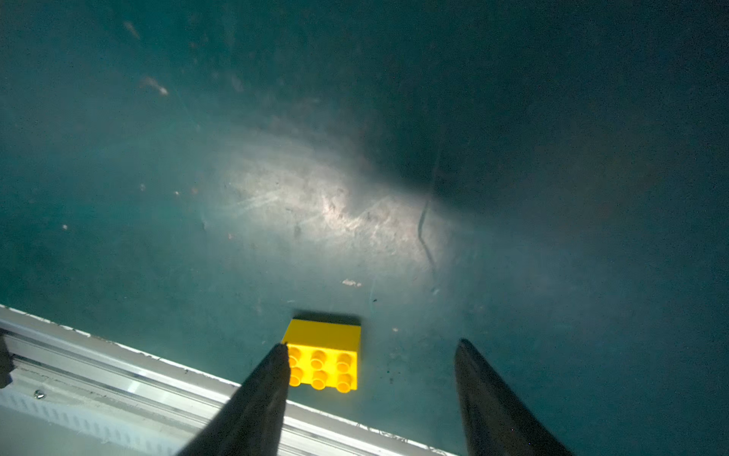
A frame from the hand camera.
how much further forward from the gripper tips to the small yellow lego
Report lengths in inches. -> Around 1.7 in forward.
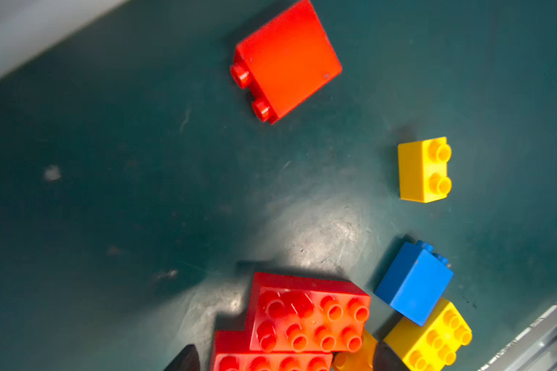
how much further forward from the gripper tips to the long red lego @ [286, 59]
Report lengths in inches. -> Around 2.3 in forward.
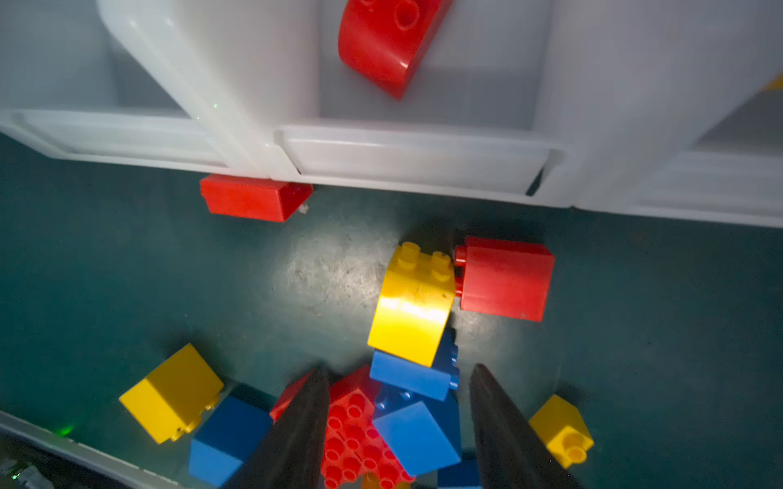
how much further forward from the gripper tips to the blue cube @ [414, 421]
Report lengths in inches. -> Around 0.9 in forward.
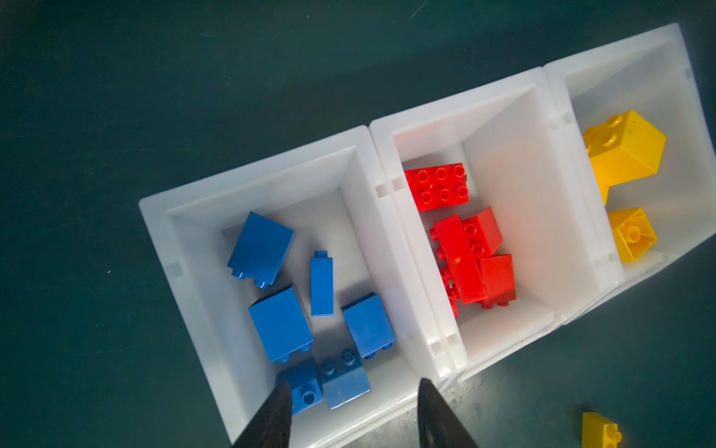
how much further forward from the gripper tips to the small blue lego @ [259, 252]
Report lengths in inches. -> Around 3.5 in forward.
